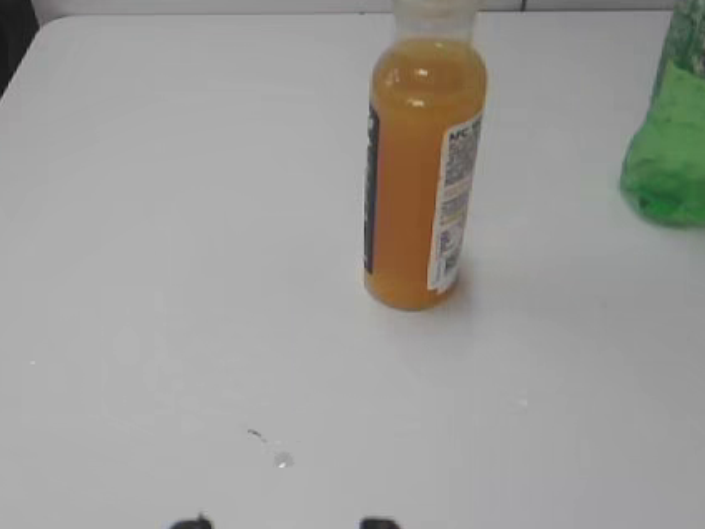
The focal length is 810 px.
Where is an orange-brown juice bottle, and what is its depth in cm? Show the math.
Pixel: (426, 163)
Edges: (368, 145), (475, 151)
Apparent span = sqrt((475 - 368)^2 + (151 - 145)^2) = 107 px
Real span ≈ 4.8 cm
Depth = focal length * real span / apparent span = 810 * 4.8 / 107 = 36.3 cm
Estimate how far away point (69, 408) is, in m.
0.428
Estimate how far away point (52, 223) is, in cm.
52.0
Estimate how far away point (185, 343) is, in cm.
45.0
